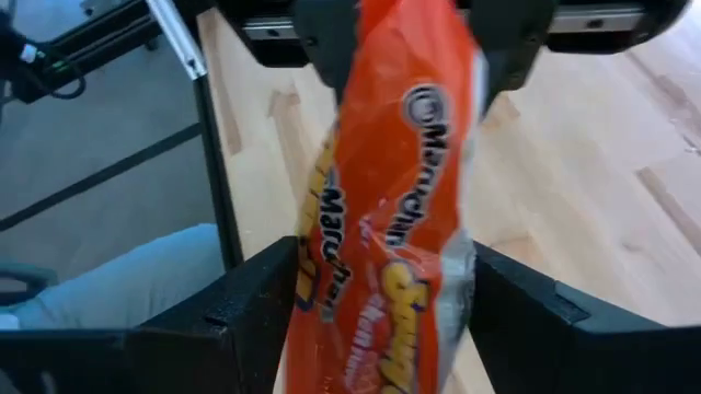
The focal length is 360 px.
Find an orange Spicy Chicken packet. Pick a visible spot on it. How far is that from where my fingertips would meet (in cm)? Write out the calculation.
Where the fingertips would meet: pixel (382, 258), depth ≈ 10.9 cm
Orange Spicy Chicken packet: pixel (386, 279), depth ≈ 8.3 cm
Forward = object depth − fingertip depth = 8.3 − 10.9 = -2.6 cm
Right of the fingertips ≈ -0.2 cm
Down from the fingertips ≈ 0.1 cm
Total distance = √(forward² + right² + down²) = √((-2.6)² + (-0.2)² + 0.1²) = 2.6 cm
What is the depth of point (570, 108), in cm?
29.2
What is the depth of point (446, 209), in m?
0.08
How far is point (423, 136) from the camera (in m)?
0.08
